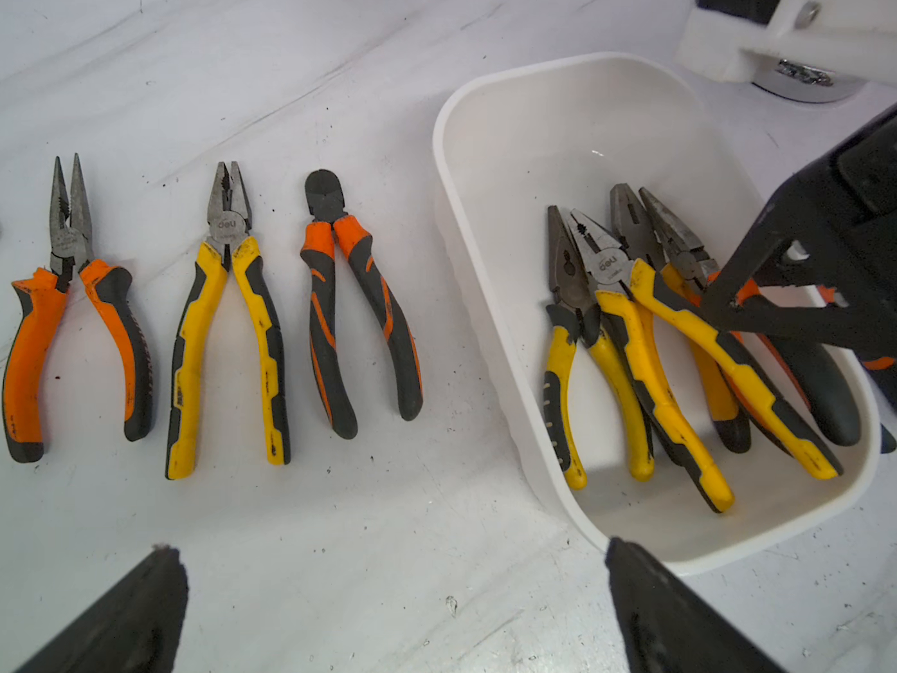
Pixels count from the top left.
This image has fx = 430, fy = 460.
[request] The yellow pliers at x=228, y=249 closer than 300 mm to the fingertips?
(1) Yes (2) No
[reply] 1
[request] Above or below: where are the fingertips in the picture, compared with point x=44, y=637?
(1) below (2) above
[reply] 2
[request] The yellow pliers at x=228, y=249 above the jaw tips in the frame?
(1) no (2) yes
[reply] 2
